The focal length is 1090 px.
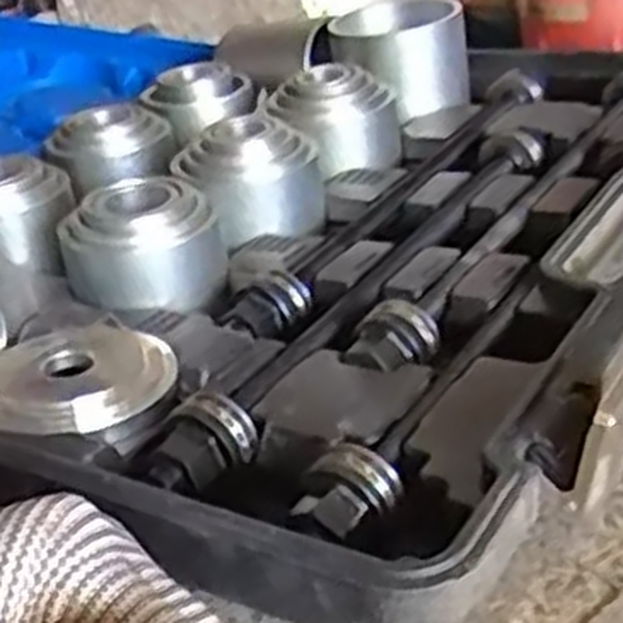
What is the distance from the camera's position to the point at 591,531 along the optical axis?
1.259 feet

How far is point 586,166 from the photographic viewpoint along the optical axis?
22.91 inches

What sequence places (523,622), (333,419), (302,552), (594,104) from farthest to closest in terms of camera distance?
(594,104) > (333,419) > (523,622) > (302,552)

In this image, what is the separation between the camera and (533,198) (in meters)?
0.55

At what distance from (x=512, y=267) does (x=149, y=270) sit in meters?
0.17

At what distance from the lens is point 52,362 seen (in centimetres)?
44.3

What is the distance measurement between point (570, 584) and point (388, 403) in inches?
3.75

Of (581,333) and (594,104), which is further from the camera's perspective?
(594,104)

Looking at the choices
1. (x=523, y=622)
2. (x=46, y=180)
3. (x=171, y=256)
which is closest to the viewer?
(x=523, y=622)

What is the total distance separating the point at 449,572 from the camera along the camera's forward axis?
0.30 m

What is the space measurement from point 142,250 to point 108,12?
72.3 cm

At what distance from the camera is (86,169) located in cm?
61.9

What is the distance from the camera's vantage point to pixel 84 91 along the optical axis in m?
0.91

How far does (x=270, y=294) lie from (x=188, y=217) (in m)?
0.06

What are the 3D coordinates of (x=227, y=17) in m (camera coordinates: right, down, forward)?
(-0.078, -0.272, 1.031)

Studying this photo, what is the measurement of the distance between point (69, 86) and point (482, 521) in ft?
2.27

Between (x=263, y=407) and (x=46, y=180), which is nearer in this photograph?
(x=263, y=407)

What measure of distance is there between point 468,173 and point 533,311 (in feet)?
0.52

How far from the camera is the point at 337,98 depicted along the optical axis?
2.076ft

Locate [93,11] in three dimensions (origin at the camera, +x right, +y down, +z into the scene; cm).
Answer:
(-23.3, -31.9, 118.4)

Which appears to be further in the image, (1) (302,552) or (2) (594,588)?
(2) (594,588)

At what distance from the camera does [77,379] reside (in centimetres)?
43.6

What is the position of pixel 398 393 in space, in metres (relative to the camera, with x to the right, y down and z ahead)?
(0.033, 0.032, 0.416)
